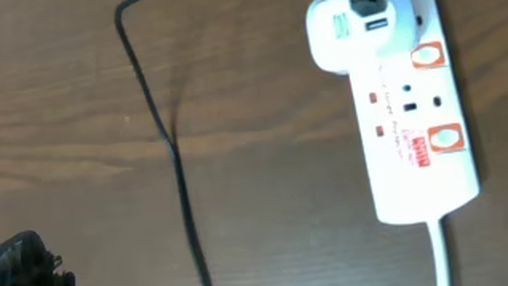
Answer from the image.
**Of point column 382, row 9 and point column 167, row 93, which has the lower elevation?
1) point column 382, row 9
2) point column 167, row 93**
2

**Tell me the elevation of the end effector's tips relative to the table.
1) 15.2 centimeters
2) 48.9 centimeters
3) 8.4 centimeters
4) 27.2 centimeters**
4

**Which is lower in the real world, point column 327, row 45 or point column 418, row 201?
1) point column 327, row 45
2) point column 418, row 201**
2

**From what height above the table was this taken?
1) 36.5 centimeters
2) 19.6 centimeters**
1

